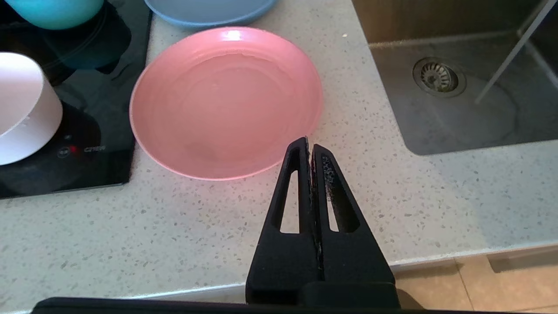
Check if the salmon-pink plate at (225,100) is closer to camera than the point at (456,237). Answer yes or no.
no
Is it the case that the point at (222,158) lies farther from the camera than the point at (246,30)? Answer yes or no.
no
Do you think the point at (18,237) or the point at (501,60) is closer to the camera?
the point at (18,237)
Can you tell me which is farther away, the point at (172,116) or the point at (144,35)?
the point at (144,35)
